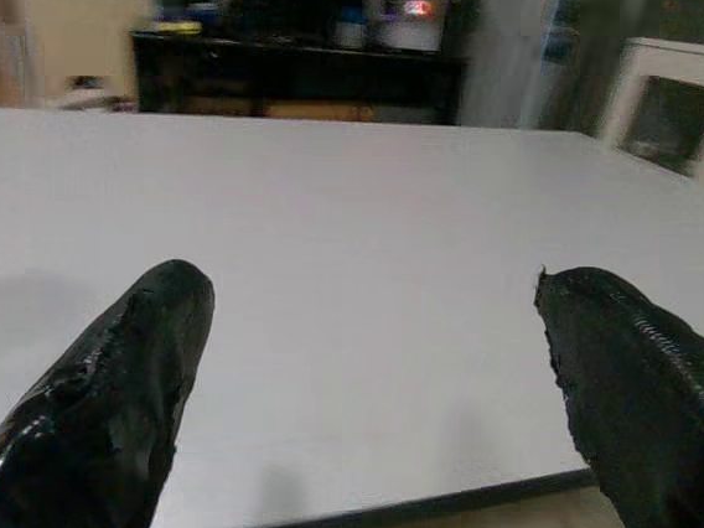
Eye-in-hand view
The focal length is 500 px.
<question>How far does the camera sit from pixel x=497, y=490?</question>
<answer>23.8 cm</answer>
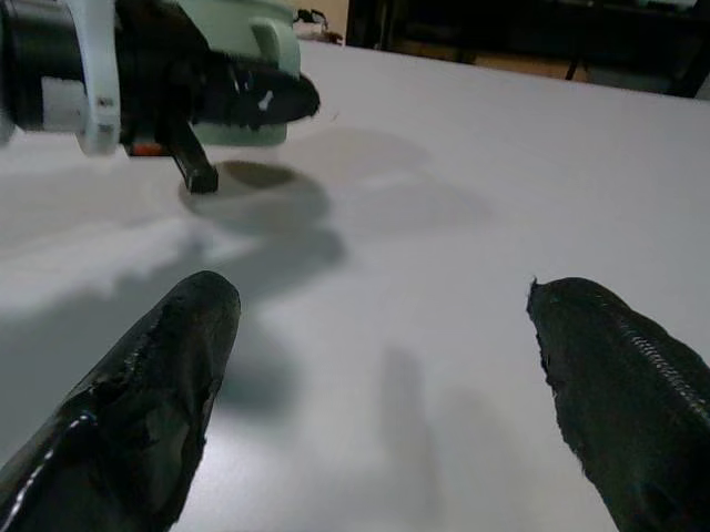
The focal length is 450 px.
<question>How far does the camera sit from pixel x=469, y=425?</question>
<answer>17.8 cm</answer>
